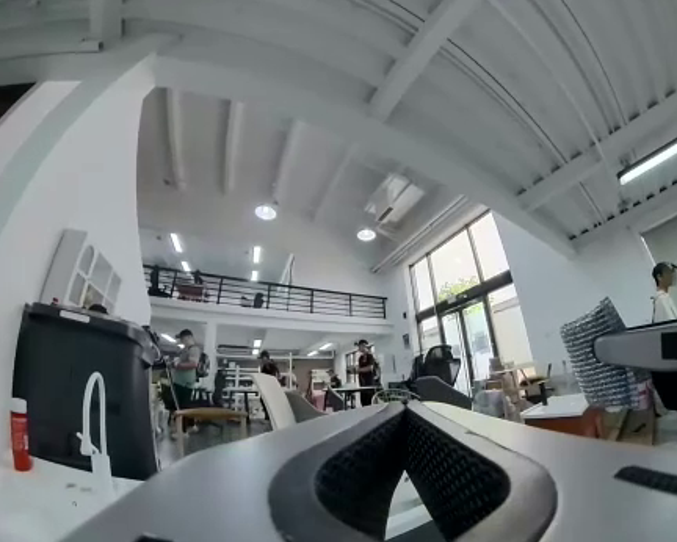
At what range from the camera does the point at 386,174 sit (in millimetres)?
5860

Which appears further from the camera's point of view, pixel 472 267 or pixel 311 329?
pixel 311 329

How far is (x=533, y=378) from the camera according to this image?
2690mm

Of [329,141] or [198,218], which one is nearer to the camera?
[329,141]

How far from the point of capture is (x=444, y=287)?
19.014 feet

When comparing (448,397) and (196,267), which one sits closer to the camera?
(448,397)

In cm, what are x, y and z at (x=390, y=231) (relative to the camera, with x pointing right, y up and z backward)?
(146.6, 116.2, -666.2)

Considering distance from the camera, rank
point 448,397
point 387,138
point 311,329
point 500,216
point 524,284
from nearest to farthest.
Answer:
point 448,397 < point 387,138 < point 524,284 < point 500,216 < point 311,329

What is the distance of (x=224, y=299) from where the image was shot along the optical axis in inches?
242.60

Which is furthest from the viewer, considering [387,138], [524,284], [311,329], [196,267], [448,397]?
[196,267]

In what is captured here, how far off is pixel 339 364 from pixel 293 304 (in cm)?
229.1

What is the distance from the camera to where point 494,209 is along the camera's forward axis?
2011 mm

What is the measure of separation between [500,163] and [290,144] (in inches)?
188.26

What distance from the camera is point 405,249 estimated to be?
6533 mm

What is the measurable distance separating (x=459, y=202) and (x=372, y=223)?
2997 mm

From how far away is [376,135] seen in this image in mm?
1473

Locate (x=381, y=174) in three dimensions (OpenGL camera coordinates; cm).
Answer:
(101.8, 248.1, -582.4)

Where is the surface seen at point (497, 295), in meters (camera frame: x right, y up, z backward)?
(3.340, -0.494, -4.274)

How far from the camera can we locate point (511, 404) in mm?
2739

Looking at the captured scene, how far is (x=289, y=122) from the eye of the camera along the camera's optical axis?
5097 mm

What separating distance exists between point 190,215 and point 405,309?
659.9 centimetres

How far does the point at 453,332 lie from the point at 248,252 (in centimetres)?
602.8

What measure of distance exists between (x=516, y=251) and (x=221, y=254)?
747.5 cm
